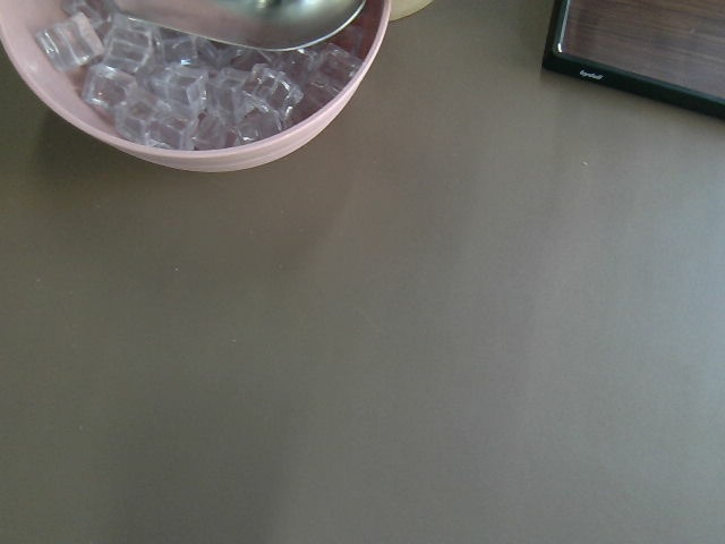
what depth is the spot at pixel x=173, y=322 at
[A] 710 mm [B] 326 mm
B
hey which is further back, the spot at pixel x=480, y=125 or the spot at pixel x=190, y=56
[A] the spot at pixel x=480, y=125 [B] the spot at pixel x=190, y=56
A
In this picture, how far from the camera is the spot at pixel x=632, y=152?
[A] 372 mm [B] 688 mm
A
